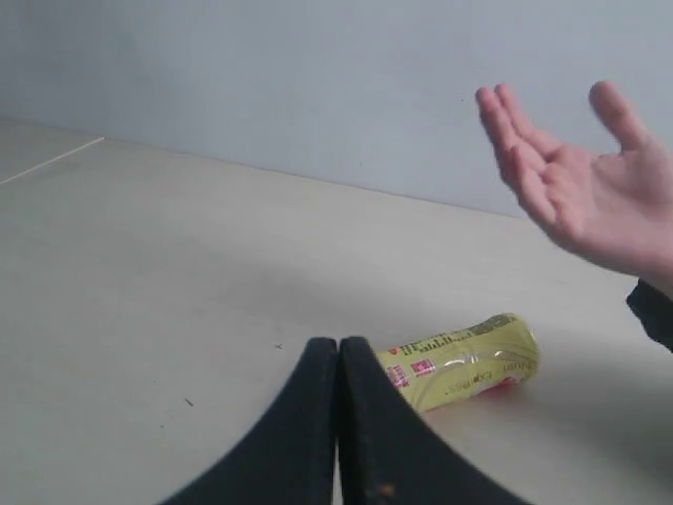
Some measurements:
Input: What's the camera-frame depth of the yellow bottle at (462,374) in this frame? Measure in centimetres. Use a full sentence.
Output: From the lens, the yellow bottle at (462,374) is about 45.7 centimetres away.
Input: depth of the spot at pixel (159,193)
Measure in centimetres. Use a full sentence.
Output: The range from the camera to the spot at pixel (159,193) is 88.9 centimetres.
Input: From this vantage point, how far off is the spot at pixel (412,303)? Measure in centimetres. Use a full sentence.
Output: Relative to the camera, the spot at pixel (412,303) sits at a depth of 61.6 centimetres.
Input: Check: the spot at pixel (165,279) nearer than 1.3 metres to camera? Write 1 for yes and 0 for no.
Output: 1
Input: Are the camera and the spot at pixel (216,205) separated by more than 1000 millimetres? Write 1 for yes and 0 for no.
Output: 0
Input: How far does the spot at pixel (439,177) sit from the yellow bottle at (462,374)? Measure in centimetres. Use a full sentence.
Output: The direct distance between the yellow bottle at (462,374) and the spot at pixel (439,177) works out to 41.2 centimetres.
